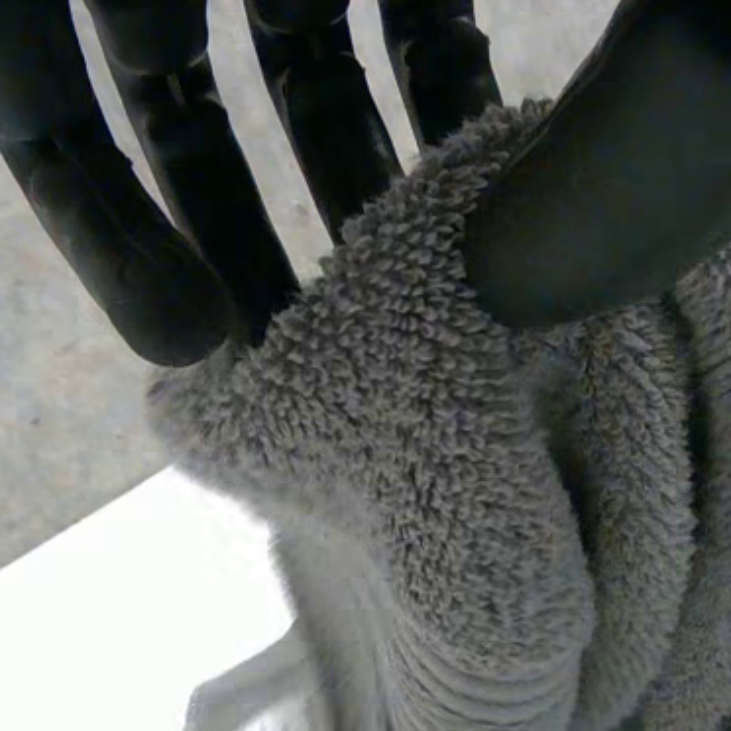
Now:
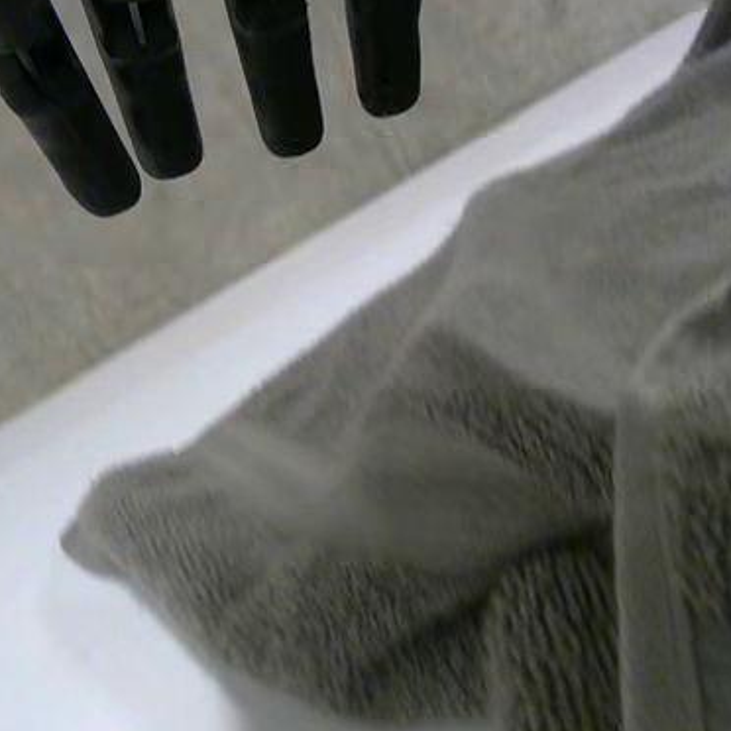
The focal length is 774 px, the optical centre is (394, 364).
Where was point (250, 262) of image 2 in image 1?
[128, 481]
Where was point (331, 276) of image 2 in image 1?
[197, 513]
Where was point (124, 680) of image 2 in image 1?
out of view
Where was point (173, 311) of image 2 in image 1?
[48, 532]
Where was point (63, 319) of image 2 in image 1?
out of view
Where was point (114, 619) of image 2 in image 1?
out of view
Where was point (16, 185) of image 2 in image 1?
out of view
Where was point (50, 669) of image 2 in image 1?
out of view
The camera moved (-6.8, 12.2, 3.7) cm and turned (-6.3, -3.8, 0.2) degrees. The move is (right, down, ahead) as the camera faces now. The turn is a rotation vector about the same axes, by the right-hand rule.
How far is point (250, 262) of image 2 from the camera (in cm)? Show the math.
Same point in image 1: (128, 481)
Lens distortion: small
Without the rotation = (128, 481) rotated by (6.3, 3.8, -0.2) degrees = (187, 394)
Parallax in y = 394 - 262 = 132 px
Pixels from centre = 394 - 364 = 30 px
Depth = (focal length × move down - pixels from centre × move ahead) / parallax = (774 × 12.2 - 30 × 3.7) / 132 = (9442.8 - 111) / 132 = 9331.8 / 132 = 70.7 cm
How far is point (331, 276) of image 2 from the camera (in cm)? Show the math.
Same point in image 1: (197, 513)
Lens distortion: small
Without the rotation = (197, 513) rotated by (6.3, 3.8, -0.2) degrees = (254, 425)
Parallax in y = 425 - 276 = 149 px
Pixels from centre = 425 - 364 = 61 px
Depth = (focal length × move down - pixels from centre × move ahead) / parallax = (774 × 12.2 - 61 × 3.7) / 149 = (9442.8 - 225.7) / 149 = 9217.1 / 149 = 61.9 cm
